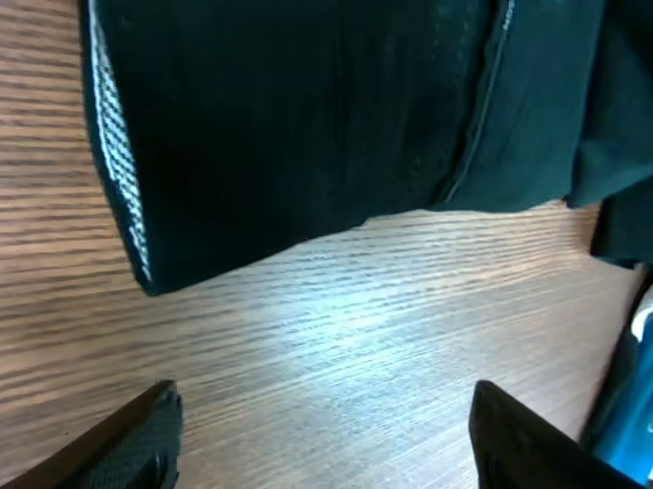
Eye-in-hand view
Find the distance between the spot at 535,421 and the camera. approximately 7.2 centimeters
Estimate the distance that separates the spot at 52,174 and the spot at 378,283. approximately 10.7 centimeters
Identify the one closer to the camera: the spot at 358,317 or the spot at 52,174. the spot at 52,174
By how much does the camera's distance to the spot at 589,345 exceed its distance to the spot at 378,283? approximately 16.9 centimeters
Estimate how far from the lens the spot at 508,98 is. approximately 11.7 centimeters
How much distance separates the camera from the spot at 391,349? approximately 17.8 centimeters
